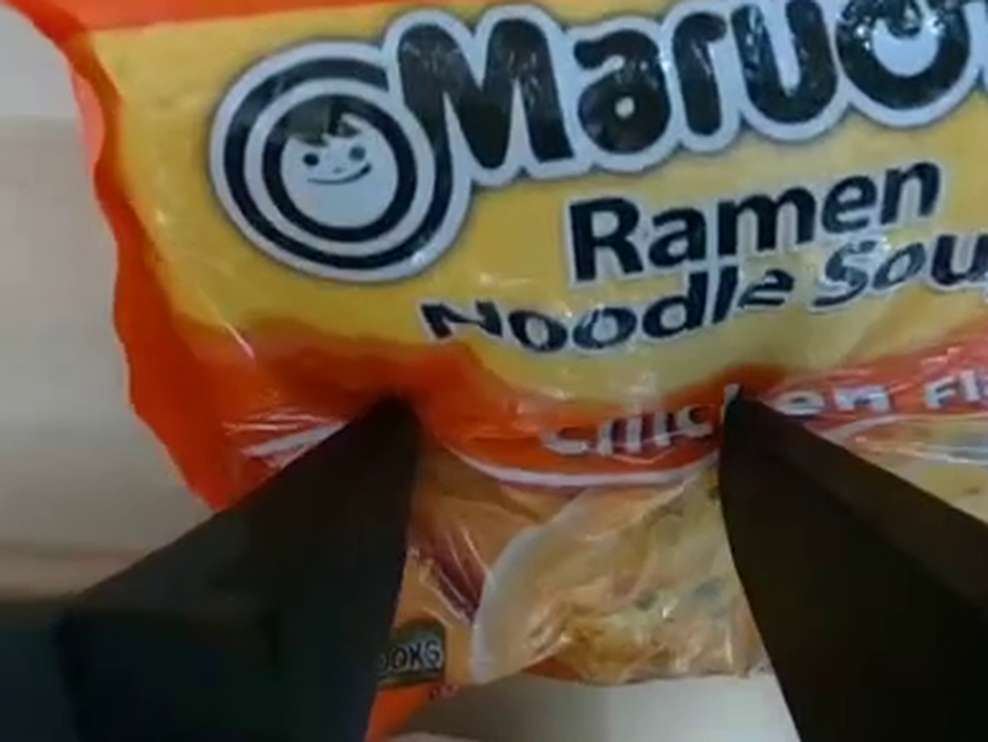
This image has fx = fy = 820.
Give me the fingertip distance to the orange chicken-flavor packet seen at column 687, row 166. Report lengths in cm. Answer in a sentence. From the end effector fingertips to the orange chicken-flavor packet seen at column 687, row 166 it is 4.5 centimeters.
